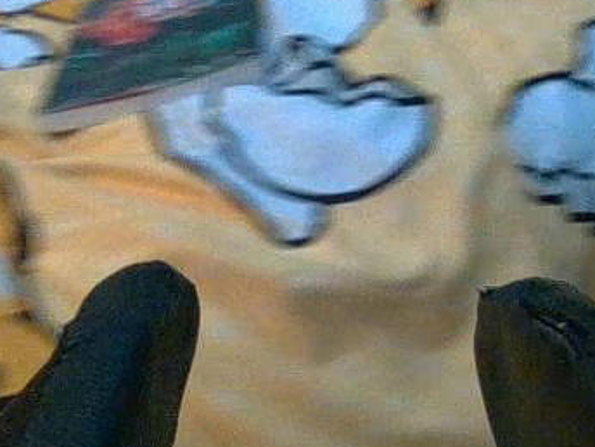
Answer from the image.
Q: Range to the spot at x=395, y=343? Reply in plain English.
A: Maybe 13.2 inches.
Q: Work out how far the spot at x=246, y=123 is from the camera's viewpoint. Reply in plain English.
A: 14.6 inches or so.
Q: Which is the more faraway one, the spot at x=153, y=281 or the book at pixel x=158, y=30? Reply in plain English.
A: It would be the book at pixel x=158, y=30.
